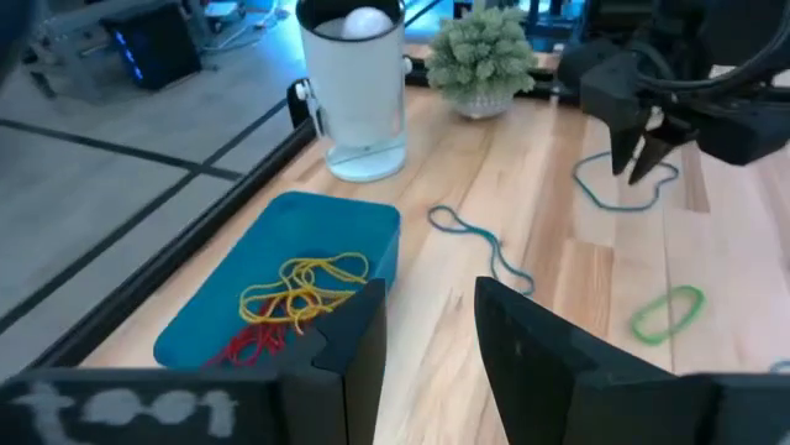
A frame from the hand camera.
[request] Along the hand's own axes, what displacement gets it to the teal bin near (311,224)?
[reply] 96 mm left, 77 mm down, 275 mm forward.
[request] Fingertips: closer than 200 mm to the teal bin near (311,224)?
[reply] No.
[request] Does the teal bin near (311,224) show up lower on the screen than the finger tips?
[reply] No.
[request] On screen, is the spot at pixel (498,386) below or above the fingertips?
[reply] Below.
